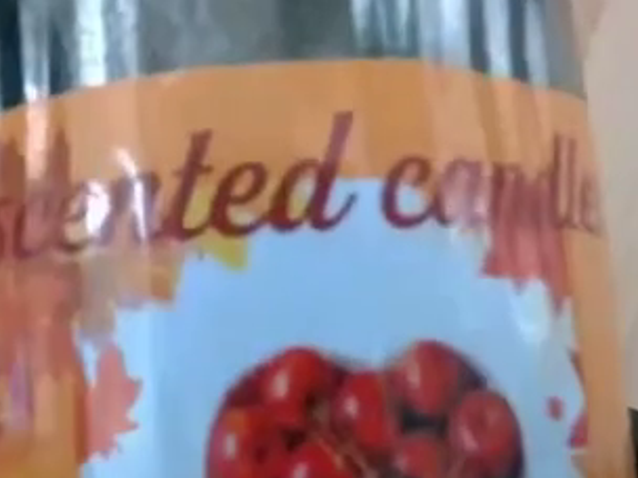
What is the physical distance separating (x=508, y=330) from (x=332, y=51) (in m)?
0.029

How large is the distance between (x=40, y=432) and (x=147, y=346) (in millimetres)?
13

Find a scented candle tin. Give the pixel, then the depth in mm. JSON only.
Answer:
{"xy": [269, 292], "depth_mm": 58}

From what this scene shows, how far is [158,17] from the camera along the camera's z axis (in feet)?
0.199

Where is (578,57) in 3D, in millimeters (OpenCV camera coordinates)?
(28, -20, 83)

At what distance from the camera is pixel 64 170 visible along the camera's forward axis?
2.34 inches

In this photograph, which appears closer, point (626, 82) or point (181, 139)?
point (181, 139)

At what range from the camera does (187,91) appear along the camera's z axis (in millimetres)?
60

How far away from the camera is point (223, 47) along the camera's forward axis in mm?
61

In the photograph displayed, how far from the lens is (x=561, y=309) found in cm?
6.9

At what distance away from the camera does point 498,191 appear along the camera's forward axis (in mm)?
67

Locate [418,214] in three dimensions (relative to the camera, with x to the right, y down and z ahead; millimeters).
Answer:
(8, -2, 63)

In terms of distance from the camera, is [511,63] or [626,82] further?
[626,82]

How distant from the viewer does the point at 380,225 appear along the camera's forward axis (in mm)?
62

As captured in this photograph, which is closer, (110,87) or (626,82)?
(110,87)

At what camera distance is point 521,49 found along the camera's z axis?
0.072m

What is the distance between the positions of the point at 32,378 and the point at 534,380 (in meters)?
0.045
